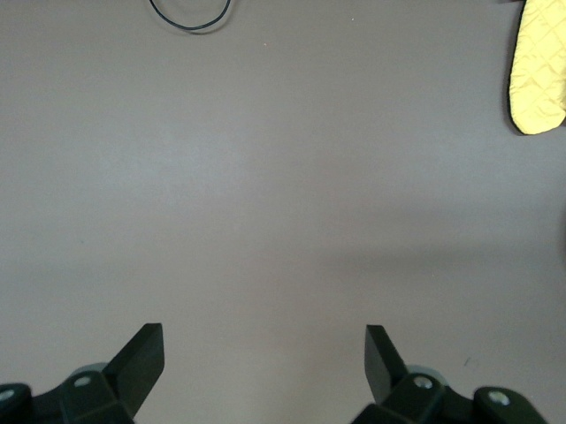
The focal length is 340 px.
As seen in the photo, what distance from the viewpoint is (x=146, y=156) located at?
61.5cm

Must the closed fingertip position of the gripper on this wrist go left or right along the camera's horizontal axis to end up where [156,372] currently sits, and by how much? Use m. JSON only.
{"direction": "left", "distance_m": 0.045}

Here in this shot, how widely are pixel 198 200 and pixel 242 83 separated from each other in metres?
0.222

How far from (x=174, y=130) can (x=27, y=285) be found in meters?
0.407

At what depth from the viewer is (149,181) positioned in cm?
61.8

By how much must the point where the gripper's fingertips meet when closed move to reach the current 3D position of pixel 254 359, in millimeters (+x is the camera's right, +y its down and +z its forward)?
(-49, 207, 477)

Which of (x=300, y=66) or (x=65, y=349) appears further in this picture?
(x=65, y=349)

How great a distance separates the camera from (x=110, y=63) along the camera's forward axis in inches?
23.70

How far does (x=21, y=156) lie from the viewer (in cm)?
62.1

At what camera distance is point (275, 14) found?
58.7 cm

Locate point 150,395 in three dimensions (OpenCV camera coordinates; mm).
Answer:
(-260, 346, 655)

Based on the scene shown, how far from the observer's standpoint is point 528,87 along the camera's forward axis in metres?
0.571

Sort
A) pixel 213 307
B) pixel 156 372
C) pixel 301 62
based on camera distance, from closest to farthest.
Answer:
pixel 156 372 → pixel 301 62 → pixel 213 307

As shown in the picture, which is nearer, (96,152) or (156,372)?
(156,372)

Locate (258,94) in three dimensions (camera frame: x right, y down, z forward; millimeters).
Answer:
(-48, -214, 600)

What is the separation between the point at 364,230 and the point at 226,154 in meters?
0.281

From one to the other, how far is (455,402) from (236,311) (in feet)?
1.848

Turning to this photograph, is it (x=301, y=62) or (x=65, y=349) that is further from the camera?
(x=65, y=349)

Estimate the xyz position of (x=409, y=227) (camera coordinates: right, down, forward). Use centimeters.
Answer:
(22.2, 2.1, 61.3)

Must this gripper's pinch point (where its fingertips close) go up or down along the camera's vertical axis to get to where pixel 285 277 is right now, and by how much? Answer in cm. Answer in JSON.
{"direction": "down", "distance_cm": 5.1}

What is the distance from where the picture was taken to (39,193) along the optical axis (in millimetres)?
626

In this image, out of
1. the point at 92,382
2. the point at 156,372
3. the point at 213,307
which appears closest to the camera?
the point at 92,382

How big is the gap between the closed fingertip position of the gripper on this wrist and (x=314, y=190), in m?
0.463

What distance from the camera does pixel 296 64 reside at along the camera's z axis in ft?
1.949

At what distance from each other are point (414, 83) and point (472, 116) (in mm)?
117

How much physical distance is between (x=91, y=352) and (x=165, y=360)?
145 millimetres

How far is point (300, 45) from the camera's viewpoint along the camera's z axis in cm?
59.1
